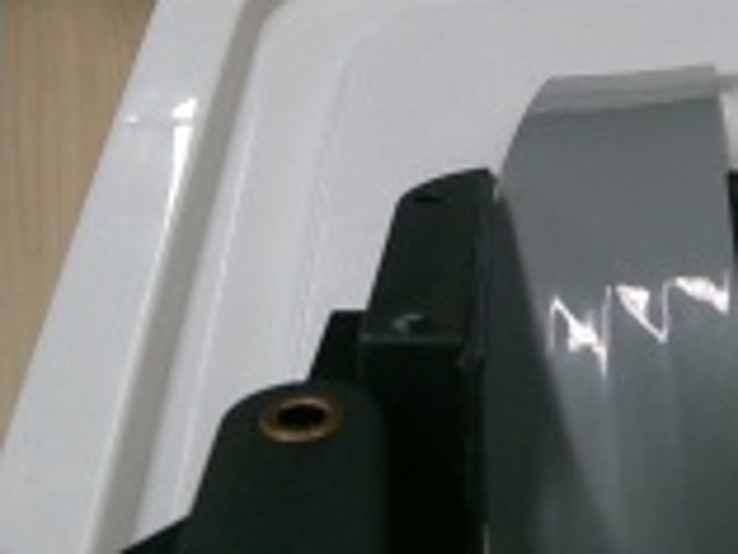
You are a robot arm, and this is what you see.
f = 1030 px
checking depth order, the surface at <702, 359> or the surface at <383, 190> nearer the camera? The surface at <702, 359>
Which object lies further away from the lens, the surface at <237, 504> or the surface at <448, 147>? The surface at <448, 147>
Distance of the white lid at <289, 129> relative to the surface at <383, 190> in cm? Approx. 2.4 centimeters
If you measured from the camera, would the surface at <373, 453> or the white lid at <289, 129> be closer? The surface at <373, 453>
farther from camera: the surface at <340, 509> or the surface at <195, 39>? The surface at <195, 39>
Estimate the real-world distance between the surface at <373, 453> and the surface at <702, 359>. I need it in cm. Approx. 3.0 centimeters
